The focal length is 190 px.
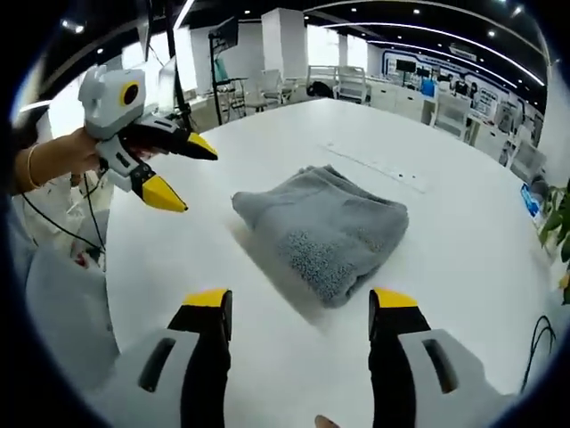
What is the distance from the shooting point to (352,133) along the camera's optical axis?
0.541m

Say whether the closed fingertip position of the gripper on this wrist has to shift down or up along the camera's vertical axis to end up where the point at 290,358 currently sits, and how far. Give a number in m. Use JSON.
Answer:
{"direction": "down", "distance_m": 0.093}

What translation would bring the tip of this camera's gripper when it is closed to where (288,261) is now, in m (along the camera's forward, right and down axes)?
(0.065, -0.018, -0.001)

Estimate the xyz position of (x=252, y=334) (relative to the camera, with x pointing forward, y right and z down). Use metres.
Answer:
(0.165, -0.045, 0.133)

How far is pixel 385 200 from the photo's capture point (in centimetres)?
24.5

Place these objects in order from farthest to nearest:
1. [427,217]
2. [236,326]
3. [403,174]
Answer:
1. [403,174]
2. [427,217]
3. [236,326]

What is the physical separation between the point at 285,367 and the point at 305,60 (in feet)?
16.943

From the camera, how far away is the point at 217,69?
135.5cm

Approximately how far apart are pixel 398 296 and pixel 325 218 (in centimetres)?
15.0

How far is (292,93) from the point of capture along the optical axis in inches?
125.18

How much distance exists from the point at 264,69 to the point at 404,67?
397.9cm

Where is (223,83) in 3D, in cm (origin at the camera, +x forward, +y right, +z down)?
(146.8, -69.5, -123.2)

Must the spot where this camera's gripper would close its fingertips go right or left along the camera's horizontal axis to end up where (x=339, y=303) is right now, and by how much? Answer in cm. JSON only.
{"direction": "right", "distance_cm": 3.7}

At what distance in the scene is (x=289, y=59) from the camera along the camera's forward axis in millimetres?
3399

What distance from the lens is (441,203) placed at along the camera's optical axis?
290mm

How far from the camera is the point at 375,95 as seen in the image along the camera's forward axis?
2205 mm

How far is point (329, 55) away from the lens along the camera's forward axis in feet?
13.732

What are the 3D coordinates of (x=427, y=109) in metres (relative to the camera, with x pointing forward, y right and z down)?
(1.796, 1.768, -1.326)

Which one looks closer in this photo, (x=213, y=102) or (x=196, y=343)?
(x=196, y=343)

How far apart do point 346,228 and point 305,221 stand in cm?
4.7

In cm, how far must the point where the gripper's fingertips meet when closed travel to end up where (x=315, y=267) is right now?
4.9

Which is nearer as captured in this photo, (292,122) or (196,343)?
(196,343)

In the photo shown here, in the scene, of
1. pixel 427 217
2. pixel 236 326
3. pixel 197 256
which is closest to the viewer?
pixel 236 326

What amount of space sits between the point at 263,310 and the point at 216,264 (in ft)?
0.300

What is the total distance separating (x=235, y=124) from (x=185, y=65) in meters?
4.518

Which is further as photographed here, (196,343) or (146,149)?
(146,149)

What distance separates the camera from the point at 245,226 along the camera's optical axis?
0.921 ft
